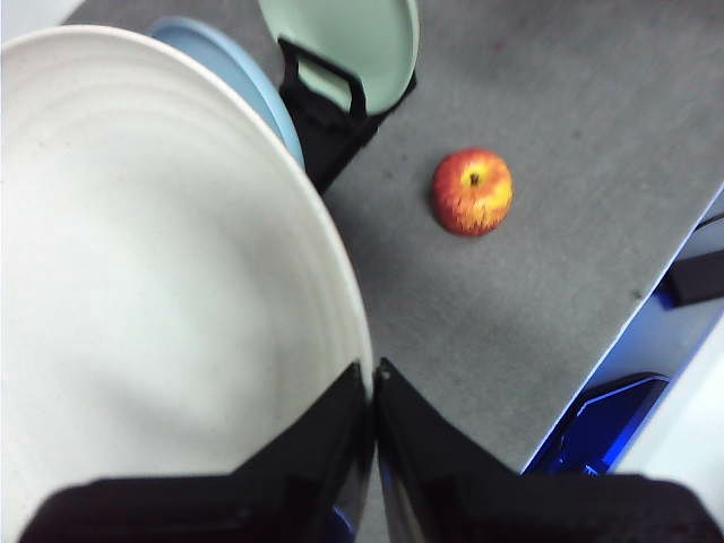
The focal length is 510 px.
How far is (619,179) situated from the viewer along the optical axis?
1.534ft

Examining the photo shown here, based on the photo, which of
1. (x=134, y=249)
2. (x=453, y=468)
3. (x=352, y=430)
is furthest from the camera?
(x=134, y=249)

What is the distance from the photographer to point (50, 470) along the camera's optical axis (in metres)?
0.186

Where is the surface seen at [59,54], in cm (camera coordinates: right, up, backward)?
(-9.0, 6.3, -14.9)

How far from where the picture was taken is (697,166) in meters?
0.456

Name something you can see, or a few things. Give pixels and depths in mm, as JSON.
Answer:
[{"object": "plate rack", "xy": [328, 125], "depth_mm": 529}, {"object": "yellow plate", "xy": [147, 259], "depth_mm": 182}, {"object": "apple", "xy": [473, 191], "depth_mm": 443}]

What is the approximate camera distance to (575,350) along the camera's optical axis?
1.394ft

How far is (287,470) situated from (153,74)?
0.121 meters

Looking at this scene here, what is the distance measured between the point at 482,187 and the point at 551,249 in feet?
0.279

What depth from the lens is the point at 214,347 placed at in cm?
18.0

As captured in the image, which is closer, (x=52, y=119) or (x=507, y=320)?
(x=52, y=119)

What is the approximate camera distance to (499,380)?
0.431 metres

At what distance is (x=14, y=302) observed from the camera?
0.184 meters

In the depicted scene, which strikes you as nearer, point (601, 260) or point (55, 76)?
point (55, 76)

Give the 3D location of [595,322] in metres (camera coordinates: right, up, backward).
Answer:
(0.186, -0.042, -0.427)

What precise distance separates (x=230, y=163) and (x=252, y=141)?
1.4 cm

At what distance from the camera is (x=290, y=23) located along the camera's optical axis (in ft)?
1.741

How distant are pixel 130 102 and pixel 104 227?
0.048m
